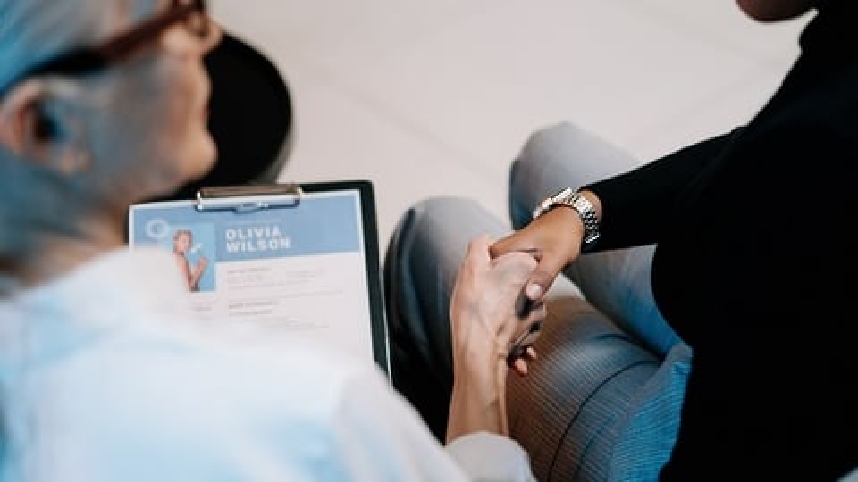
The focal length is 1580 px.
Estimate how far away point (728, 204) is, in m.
1.22
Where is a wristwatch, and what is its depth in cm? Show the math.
Pixel: (578, 207)
Edges: (547, 197), (597, 232)
Size in pixels = sqrt((597 - 547)^2 + (232 - 197)^2) = 61 px
True size ≈ 6.1 cm
Depth = focal length * true size / size in pixels = 1580 * 6.1 / 61 = 158.0 cm
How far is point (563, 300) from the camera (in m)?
1.60
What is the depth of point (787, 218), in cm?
116.6
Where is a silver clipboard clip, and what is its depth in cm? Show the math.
Pixel: (249, 197)
Edges: (197, 200), (302, 195)
Size in pixels = sqrt((302 - 197)^2 + (200 - 195)^2) = 105 px
True size ≈ 9.5 cm
Depth = focal length * true size / size in pixels = 1580 * 9.5 / 105 = 143.0 cm
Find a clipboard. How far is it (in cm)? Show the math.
Pixel: (279, 257)
Edges: (129, 209), (381, 291)
Size in pixels = sqrt((381 - 129)^2 + (291 - 209)^2) = 265 px
True size ≈ 23.6 cm
Depth = focal length * true size / size in pixels = 1580 * 23.6 / 265 = 140.7 cm
